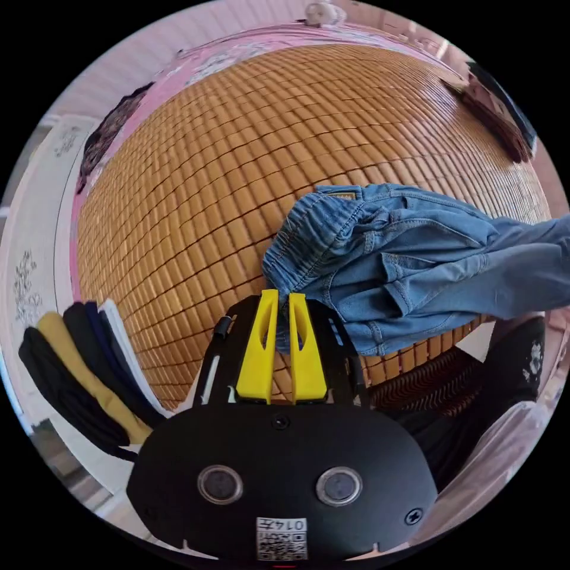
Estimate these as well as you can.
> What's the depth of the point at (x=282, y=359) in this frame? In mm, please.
Approx. 217 mm
